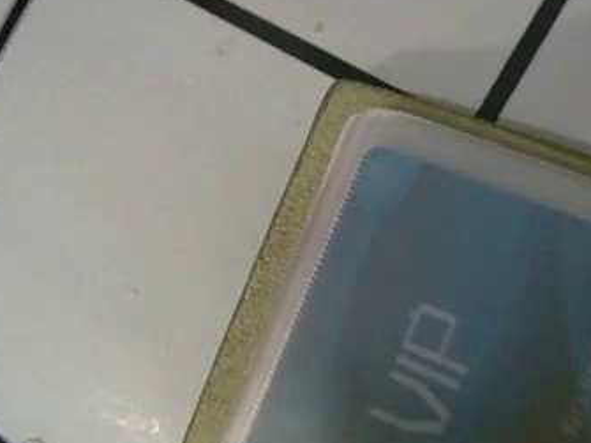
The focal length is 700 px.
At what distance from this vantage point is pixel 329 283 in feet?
0.386

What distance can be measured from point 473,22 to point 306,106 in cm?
3.4

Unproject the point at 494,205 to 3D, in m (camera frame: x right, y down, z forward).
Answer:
(0.032, -0.002, 0.110)

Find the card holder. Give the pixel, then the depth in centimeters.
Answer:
(281, 214), 12.9 centimeters

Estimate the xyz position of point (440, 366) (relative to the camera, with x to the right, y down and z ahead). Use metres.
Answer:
(0.023, 0.023, 0.109)

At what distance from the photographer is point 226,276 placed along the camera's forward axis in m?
0.134

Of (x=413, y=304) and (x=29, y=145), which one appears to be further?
(x=29, y=145)

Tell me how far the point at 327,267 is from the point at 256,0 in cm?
5.6

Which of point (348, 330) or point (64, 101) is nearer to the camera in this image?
point (348, 330)

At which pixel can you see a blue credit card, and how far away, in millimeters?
(484, 364), 107 millimeters

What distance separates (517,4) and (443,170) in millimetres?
36

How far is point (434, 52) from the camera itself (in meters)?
0.127

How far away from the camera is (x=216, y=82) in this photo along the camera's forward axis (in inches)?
5.50

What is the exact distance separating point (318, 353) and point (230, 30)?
6.6cm

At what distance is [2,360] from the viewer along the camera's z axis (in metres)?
0.146

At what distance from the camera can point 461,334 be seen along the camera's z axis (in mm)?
109

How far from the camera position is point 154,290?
0.138 metres

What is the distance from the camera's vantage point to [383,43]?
0.131m
